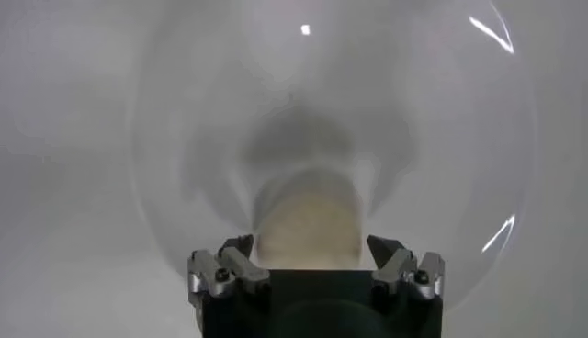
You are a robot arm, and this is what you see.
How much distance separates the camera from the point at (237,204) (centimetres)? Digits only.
23.8

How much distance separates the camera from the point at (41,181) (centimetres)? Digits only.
22.6

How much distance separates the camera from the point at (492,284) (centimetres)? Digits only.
27.0

